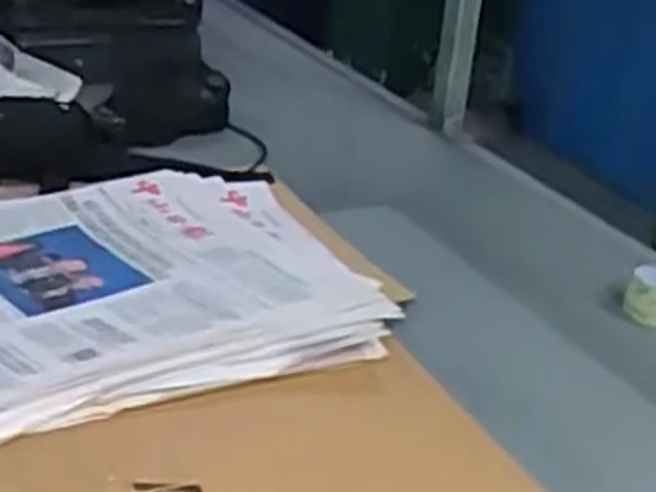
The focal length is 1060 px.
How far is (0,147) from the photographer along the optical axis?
4.320 ft

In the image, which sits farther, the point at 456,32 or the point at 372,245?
the point at 456,32

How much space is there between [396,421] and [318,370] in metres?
0.107

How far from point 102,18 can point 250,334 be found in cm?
82.7

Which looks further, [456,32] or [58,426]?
[456,32]

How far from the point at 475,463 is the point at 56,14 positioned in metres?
1.068

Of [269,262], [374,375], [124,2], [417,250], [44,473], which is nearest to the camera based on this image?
[44,473]

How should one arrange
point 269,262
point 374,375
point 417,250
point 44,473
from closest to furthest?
1. point 44,473
2. point 374,375
3. point 269,262
4. point 417,250

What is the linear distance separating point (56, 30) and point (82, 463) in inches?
39.31

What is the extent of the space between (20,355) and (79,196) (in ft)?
1.119

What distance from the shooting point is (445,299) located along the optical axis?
1230mm

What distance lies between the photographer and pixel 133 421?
2.955ft

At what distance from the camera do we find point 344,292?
1.135 metres

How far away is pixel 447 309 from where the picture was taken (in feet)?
3.939

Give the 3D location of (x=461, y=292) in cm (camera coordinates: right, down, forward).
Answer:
(15.6, 5.4, 125.1)

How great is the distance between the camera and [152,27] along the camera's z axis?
1742 millimetres

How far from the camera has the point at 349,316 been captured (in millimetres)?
1084

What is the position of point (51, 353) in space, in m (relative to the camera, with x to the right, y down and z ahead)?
(-0.251, 0.097, 0.957)

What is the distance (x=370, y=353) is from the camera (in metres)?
1.032

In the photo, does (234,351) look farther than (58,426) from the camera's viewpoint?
Yes

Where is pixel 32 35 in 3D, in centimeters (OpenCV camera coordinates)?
(-46.7, -33.2, 166.8)

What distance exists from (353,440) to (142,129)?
0.711 meters

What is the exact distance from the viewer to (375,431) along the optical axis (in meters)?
0.924
